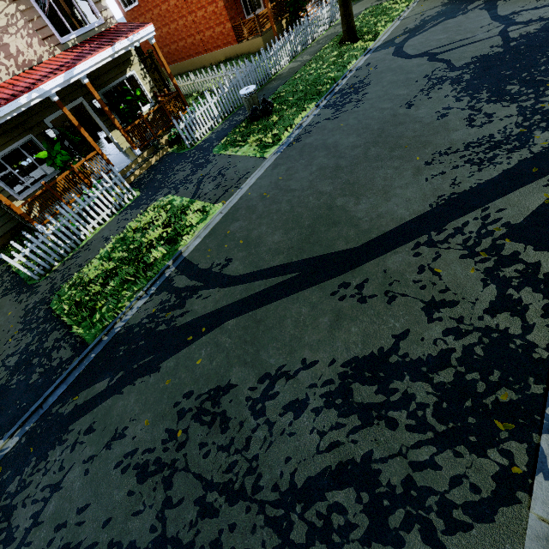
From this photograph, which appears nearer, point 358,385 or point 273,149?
point 358,385

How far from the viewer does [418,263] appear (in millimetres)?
4410

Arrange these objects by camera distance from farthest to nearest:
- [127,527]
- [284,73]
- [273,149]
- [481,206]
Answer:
1. [284,73]
2. [273,149]
3. [481,206]
4. [127,527]

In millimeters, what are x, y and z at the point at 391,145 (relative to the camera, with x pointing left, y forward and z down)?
(-2846, 6672, -3138)

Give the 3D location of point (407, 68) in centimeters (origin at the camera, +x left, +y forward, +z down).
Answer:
(-441, 913, -686)

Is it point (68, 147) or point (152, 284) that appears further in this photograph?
point (68, 147)

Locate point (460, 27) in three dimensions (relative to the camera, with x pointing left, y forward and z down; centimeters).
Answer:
(-661, 977, -881)

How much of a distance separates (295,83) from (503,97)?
7978mm

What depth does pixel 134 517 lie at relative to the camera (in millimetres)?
3496

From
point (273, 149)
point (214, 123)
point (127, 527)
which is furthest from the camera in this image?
point (214, 123)

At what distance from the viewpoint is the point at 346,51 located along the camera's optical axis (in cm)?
1223

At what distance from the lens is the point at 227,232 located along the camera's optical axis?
22.1 feet

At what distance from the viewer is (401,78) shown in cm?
878

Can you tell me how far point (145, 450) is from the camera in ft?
13.1

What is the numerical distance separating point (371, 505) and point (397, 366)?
1523mm

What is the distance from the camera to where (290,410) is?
12.1 ft

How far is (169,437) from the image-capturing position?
4.00 m

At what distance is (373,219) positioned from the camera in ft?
17.5

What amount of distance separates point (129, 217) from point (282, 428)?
26.6 feet

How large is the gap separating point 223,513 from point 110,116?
12.2 meters

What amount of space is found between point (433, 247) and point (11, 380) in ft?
28.8

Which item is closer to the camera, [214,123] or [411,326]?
[411,326]

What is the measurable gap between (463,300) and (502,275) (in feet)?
2.18
